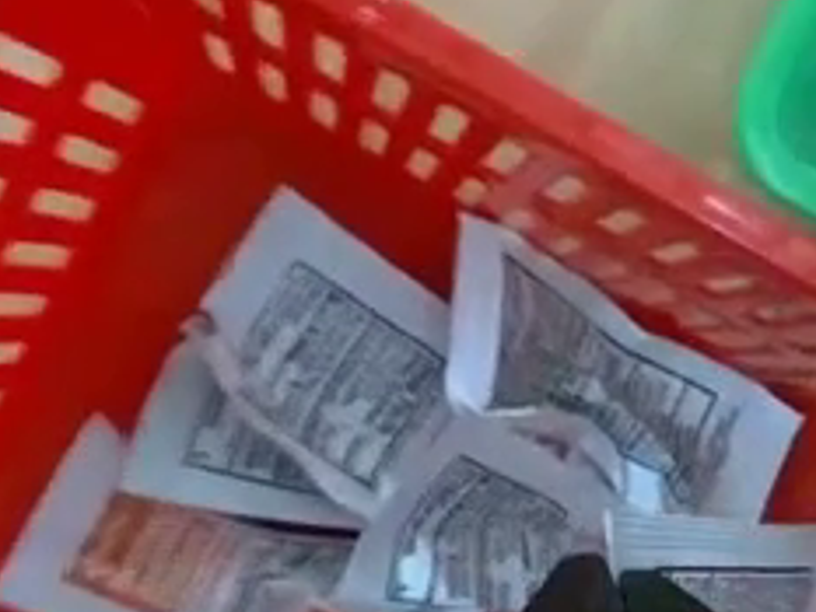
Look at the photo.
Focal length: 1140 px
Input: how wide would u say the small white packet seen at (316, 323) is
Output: Approx. 0.034 m
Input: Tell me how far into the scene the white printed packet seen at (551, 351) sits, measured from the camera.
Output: Approx. 0.154 m
